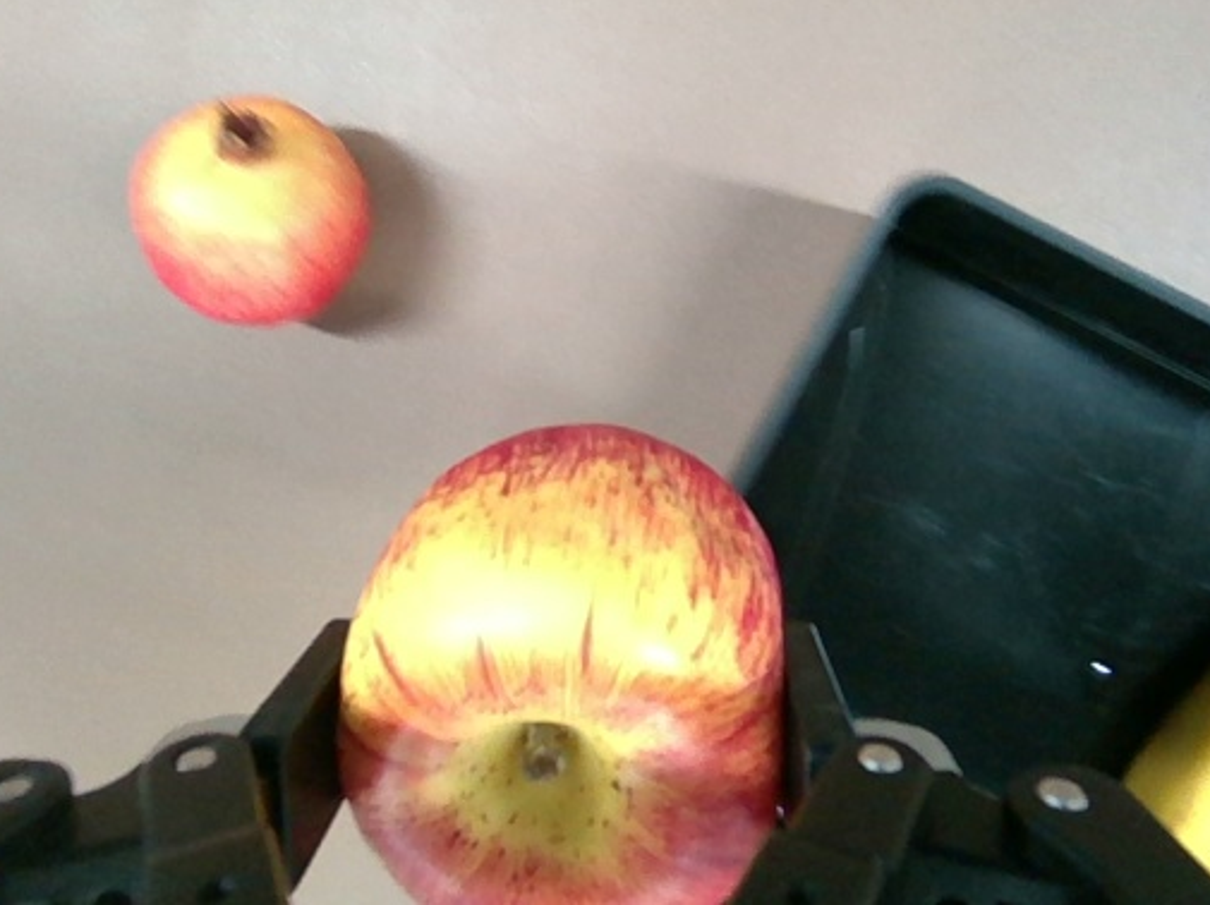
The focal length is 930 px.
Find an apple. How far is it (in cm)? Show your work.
Location: (561, 736)
Endpoints: (343, 664), (782, 664)
Apparent span = 782 - 343 = 439 px
Physical span ≈ 6.1 cm
Distance = focal length * physical span / apparent span = 930 * 6.1 / 439 = 12.9 cm
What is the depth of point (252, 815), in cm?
9.7
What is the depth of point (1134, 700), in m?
0.34
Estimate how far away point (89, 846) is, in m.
0.10
